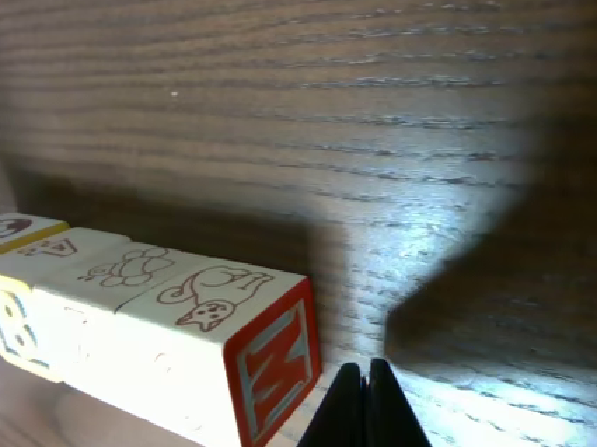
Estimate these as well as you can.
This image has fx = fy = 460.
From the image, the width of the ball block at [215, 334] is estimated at 1.8 inches.
